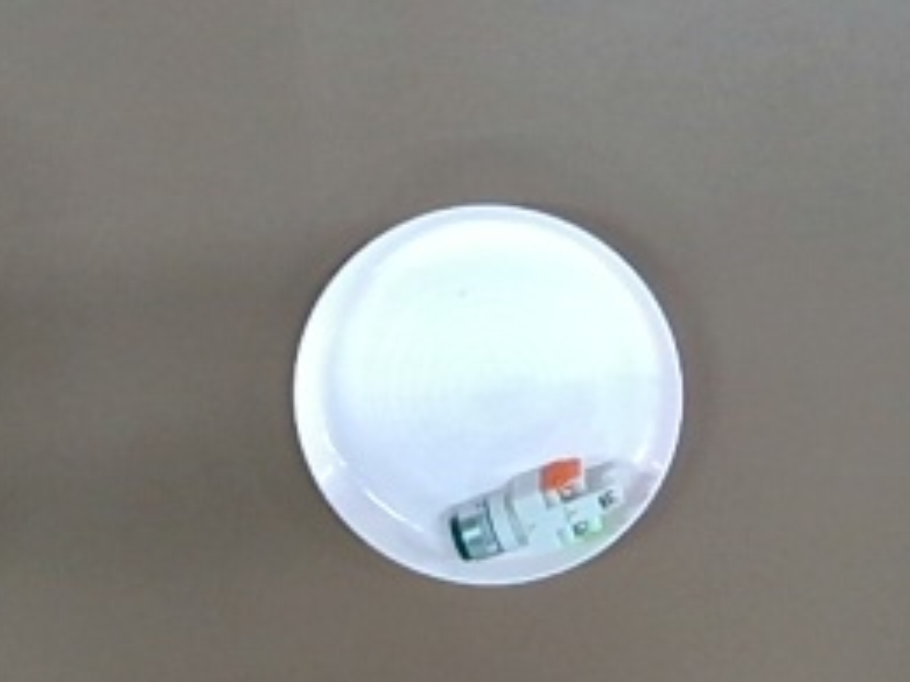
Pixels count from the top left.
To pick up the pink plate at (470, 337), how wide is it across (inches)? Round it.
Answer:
I'd say 7 inches.
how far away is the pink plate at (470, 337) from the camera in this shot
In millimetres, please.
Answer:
Roughly 655 millimetres.
